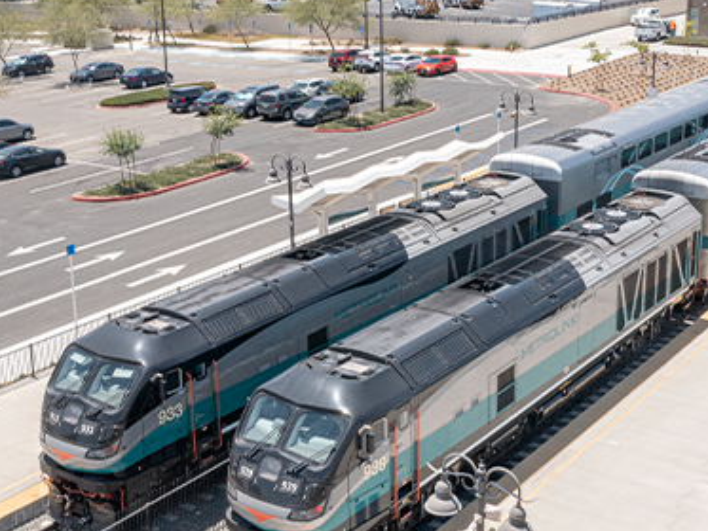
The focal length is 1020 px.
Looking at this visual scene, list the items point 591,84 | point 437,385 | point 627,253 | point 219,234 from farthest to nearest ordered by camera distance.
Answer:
point 591,84 → point 219,234 → point 627,253 → point 437,385

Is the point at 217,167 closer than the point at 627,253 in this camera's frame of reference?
No

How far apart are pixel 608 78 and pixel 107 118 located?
1244 inches

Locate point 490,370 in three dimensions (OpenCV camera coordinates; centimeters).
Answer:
(268, 206, 1997)

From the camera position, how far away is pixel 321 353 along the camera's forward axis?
1872 cm

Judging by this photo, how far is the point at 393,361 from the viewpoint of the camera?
18089 mm

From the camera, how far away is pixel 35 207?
43.9m

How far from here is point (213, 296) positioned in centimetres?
2162

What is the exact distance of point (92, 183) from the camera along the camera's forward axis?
1861 inches

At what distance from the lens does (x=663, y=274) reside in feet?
85.5

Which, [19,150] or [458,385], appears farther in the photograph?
[19,150]

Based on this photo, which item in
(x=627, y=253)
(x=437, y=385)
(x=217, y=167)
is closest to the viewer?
(x=437, y=385)

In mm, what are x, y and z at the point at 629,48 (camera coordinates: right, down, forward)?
(21430, -16943, 77269)

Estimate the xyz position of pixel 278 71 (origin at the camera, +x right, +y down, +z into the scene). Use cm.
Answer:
(-553, -1429, 7524)

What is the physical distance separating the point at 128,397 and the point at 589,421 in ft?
34.2

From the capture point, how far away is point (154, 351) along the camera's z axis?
1981 centimetres

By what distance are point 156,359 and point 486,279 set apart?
22.7 feet

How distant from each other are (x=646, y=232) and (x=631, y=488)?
7431mm

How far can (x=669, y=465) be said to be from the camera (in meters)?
21.2

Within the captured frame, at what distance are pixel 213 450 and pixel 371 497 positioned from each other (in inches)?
189

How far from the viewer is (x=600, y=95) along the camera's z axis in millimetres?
61888

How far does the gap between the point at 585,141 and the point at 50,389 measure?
18011 mm

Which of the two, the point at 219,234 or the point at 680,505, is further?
the point at 219,234
